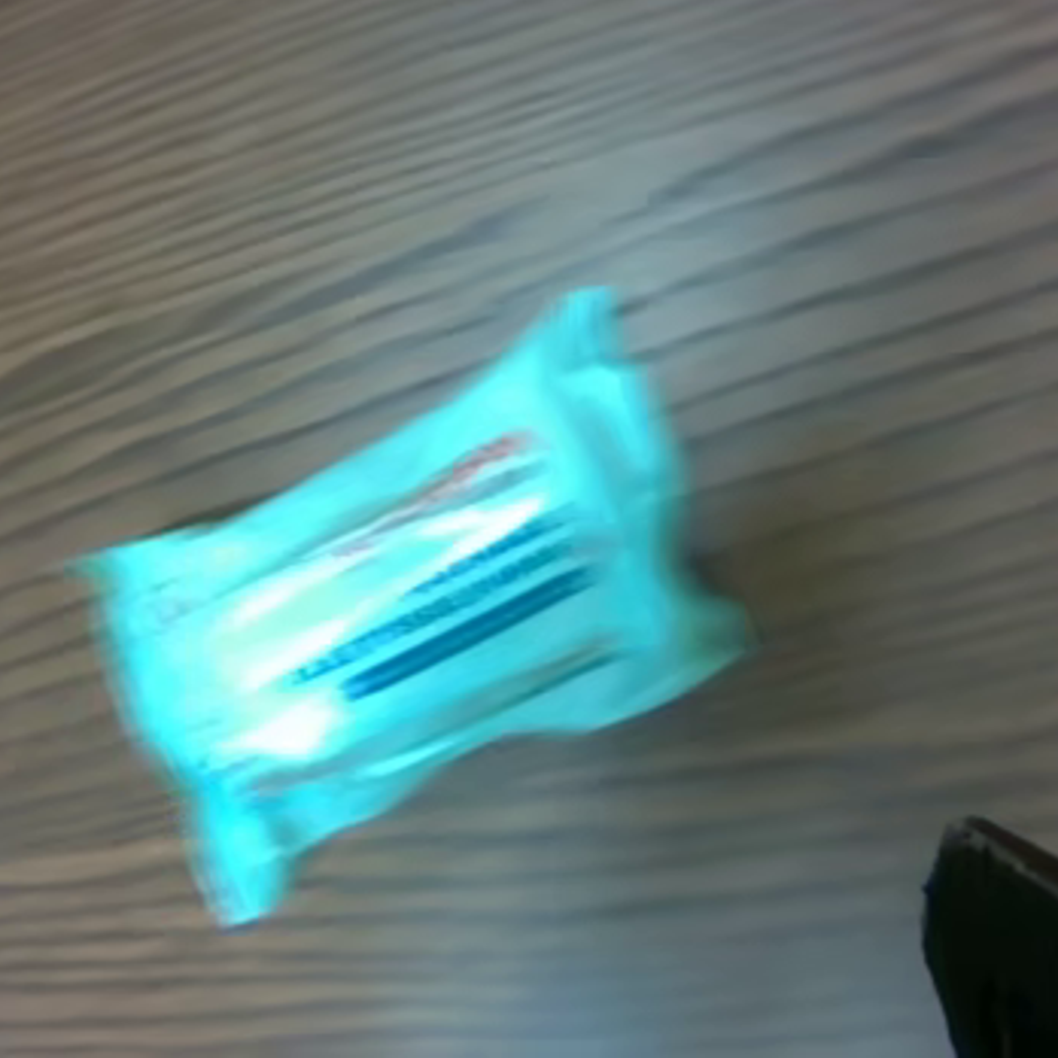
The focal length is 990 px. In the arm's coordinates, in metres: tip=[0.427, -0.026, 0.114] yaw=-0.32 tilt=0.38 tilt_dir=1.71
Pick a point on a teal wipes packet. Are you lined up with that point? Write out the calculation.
Teal wipes packet: at (436, 606)
Going straight down, the gripper lands at: (528, 657)
Gap right in the picture ≈ -0.017 m
Gap up in the picture ≈ 0.009 m
Picture right, in the arm's axes = (cos(yaw), sin(yaw)) = (cos(-0.32), sin(-0.32)) = (0.949, -0.315)
Picture up, in the arm's axes = (-sin(yaw), cos(yaw)) = (0.315, 0.949)
Move = gap right * picture right + gap up * picture up = -0.017 * (0.949, -0.315) + 0.009 * (0.315, 0.949) = (-0.013, 0.014) m
New position = tip + move = (0.427, -0.026) + (-0.013, 0.014) = (0.414, -0.012) m
Distance to move = sqrt((-0.013)^2 + 0.014^2) = 0.019 m
Lined up (within 0.02 m)? 0.019 < 0.02, so yes
